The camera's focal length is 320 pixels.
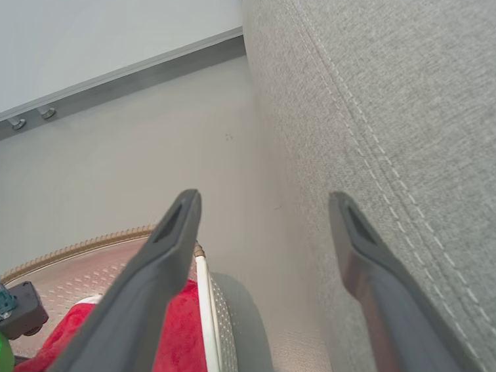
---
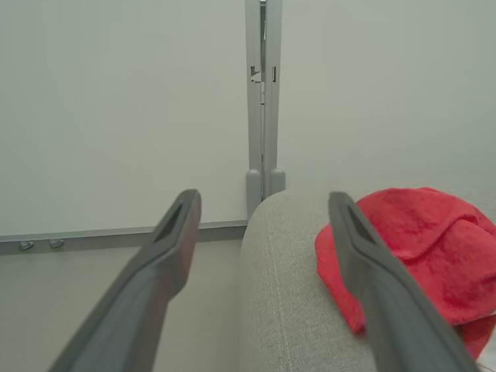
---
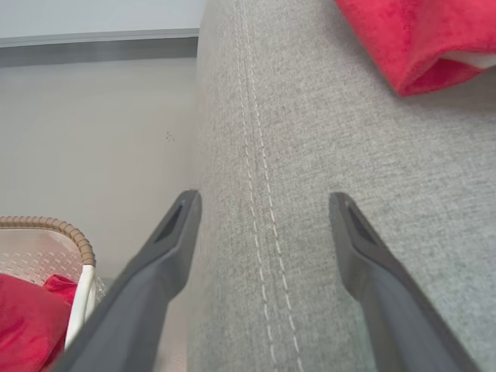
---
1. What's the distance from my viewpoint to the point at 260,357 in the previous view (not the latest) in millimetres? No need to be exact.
Roughly 314mm.
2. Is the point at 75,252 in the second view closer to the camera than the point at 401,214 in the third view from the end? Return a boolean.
False
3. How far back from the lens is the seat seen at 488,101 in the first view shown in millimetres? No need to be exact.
Roughly 115mm.
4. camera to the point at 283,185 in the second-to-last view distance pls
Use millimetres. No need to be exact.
Roughly 866mm.
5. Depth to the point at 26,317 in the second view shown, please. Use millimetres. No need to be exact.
Roughly 734mm.
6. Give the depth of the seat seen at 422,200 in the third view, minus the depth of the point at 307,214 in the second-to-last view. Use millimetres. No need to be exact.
-342mm.
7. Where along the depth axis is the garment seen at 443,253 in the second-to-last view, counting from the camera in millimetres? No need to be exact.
Roughly 255mm.
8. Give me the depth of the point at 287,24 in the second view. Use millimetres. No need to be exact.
Roughly 702mm.
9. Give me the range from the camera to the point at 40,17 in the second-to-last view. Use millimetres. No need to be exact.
Roughly 654mm.
